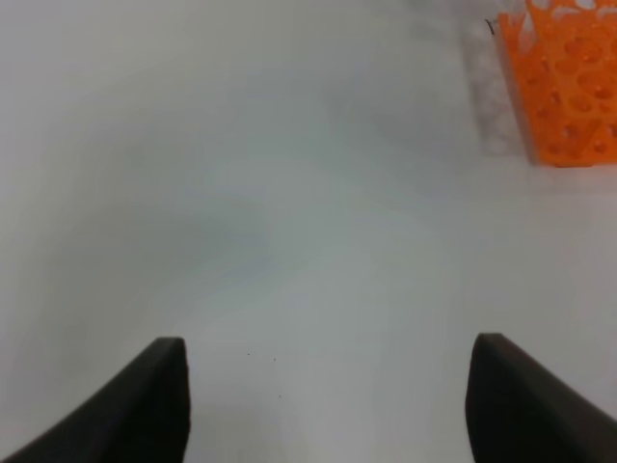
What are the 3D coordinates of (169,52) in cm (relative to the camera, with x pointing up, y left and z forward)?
(15.5, 12.3, 50.1)

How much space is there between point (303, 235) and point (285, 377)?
0.102m

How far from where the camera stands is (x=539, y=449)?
0.339 feet

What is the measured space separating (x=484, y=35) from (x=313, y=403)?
36.1cm

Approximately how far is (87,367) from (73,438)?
0.966 ft

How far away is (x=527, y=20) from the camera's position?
470mm

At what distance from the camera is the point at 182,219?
41.5cm

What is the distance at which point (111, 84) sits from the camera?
1.575 feet

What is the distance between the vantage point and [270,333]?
0.373 m

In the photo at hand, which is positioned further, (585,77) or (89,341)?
(585,77)

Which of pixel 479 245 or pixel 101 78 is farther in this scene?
pixel 101 78

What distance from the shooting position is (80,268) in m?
0.393

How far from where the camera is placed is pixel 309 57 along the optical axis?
0.503 meters

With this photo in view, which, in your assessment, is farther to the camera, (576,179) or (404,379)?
(576,179)

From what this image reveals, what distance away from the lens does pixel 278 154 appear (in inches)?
17.64

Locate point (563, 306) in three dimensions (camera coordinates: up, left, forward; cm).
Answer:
(-4.7, -16.5, 39.0)

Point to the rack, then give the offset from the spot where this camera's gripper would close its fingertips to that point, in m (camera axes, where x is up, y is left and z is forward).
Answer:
[569, 86], offset (0.135, -0.177, 0.292)

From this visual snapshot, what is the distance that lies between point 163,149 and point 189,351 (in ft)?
0.538
